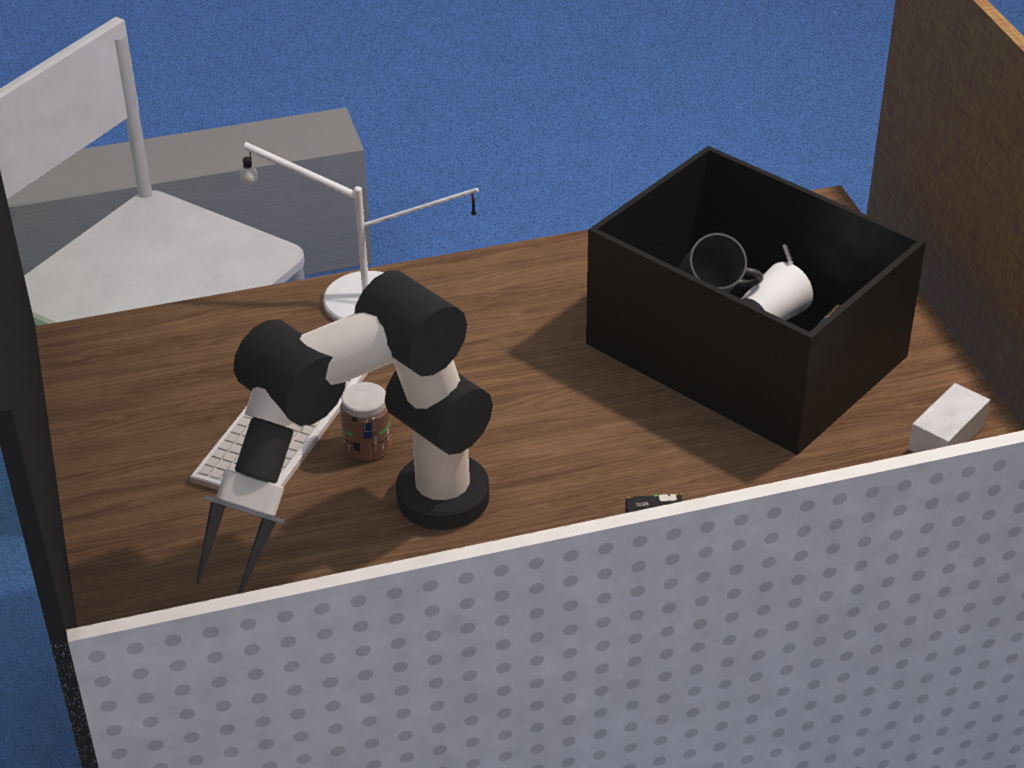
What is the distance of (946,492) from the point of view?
2465 mm

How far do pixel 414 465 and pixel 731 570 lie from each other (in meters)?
0.474

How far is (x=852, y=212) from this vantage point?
2.809m

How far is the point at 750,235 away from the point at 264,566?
38.04 inches

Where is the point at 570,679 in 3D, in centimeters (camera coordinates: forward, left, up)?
(249.3, -7.8, -39.6)

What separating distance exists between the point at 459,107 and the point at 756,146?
78.0 cm

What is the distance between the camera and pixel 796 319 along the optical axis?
2.961 meters

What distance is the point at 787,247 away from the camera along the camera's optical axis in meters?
2.866

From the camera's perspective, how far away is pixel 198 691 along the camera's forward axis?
7.572 feet

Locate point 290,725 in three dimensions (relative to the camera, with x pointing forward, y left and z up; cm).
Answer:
(239.5, 28.5, -43.9)

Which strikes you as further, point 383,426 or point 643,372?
point 643,372

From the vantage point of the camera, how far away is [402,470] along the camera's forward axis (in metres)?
2.655

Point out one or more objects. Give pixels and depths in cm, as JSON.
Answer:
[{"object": "cup", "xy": [782, 291], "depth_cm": 281.3}, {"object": "box", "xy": [950, 420], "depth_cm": 270.0}]

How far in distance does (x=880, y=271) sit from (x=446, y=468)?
757mm

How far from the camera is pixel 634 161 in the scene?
15.270 feet

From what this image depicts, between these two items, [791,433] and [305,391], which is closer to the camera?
[305,391]

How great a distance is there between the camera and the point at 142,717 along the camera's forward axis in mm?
2310

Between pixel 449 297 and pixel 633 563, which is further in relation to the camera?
pixel 449 297
